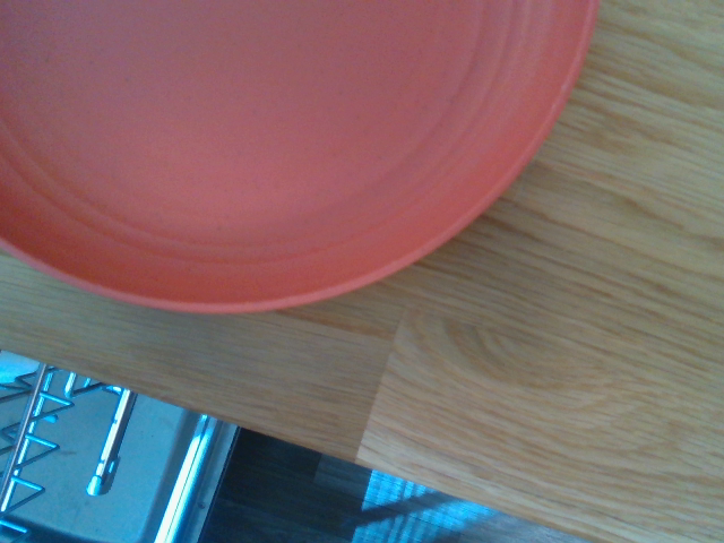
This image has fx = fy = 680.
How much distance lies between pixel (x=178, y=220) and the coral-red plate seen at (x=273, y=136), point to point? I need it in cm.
Approx. 4.3 cm

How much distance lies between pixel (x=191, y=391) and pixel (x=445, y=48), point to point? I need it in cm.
Approx. 15.2 cm

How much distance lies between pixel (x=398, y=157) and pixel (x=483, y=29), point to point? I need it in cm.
Approx. 5.0 cm

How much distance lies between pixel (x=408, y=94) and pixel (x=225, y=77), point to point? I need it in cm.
Approx. 6.3 cm

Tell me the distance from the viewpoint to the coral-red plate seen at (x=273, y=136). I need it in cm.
Approx. 23.6 cm

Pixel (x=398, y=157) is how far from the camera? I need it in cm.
Approx. 23.3 cm

